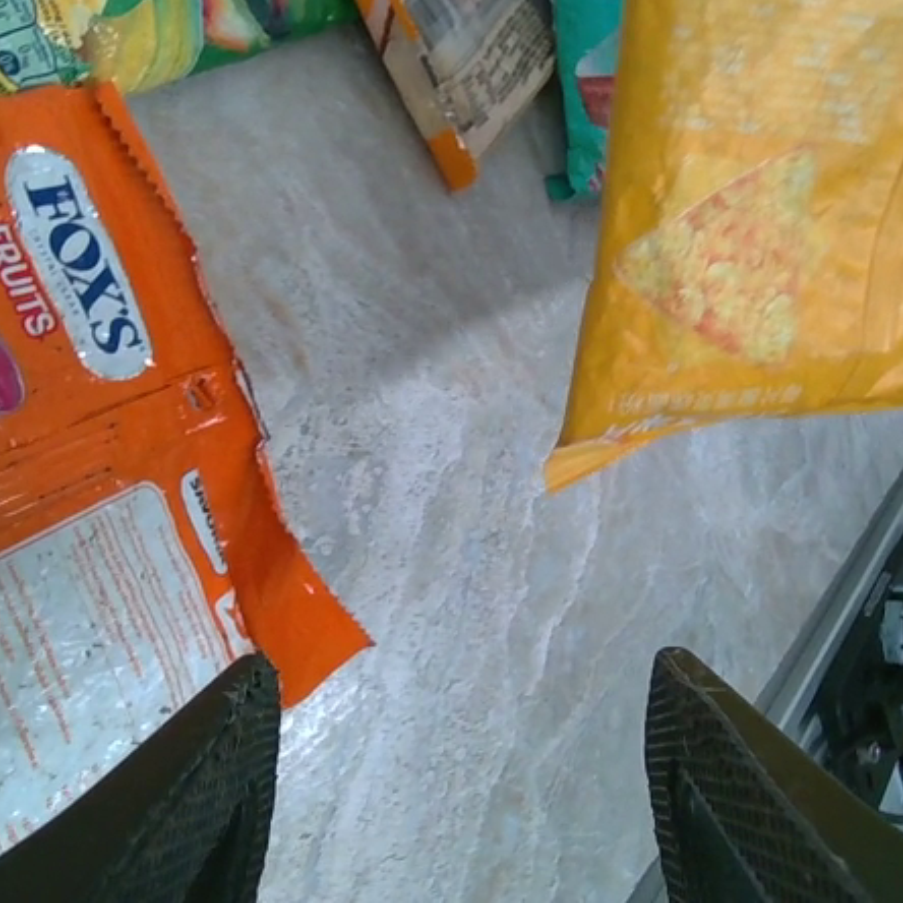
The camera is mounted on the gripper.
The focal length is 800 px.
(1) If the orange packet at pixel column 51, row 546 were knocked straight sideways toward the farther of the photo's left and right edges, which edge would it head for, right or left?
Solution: right
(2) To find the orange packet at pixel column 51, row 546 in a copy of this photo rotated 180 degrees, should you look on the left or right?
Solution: right
